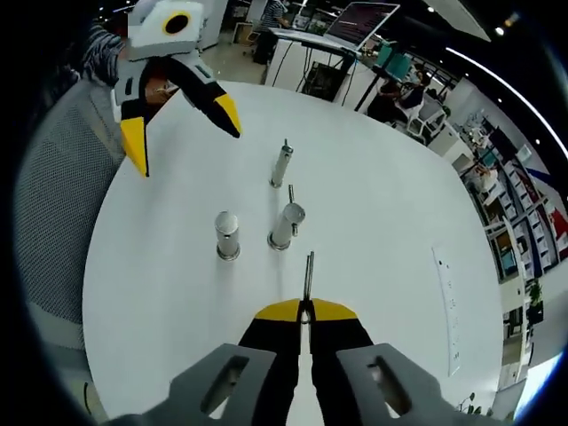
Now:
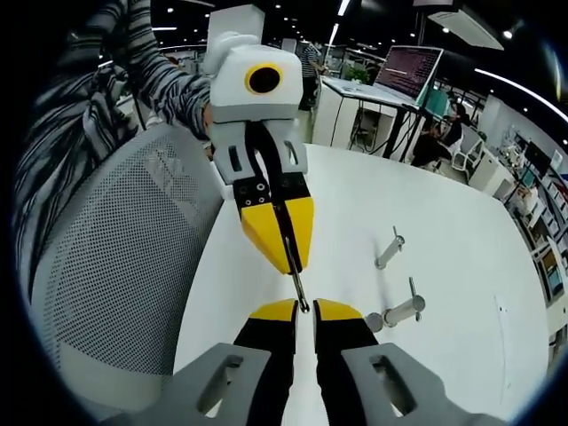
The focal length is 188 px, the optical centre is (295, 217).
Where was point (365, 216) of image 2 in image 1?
[270, 140]
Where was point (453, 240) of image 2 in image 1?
[382, 177]
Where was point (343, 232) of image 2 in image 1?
[241, 151]
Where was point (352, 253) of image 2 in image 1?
[245, 170]
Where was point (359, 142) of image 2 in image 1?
[312, 96]
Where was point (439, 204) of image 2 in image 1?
[370, 143]
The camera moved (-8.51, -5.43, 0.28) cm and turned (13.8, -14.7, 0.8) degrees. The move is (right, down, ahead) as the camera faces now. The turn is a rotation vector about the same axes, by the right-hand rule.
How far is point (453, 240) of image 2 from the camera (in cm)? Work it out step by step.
Match in image 1: (382, 177)
Lens distortion: too large to triangulate
Estimated depth ≈ 29.9 cm
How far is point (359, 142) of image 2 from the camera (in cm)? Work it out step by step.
Match in image 1: (312, 96)
Lens distortion: too large to triangulate
Estimated depth ≈ 225.2 cm
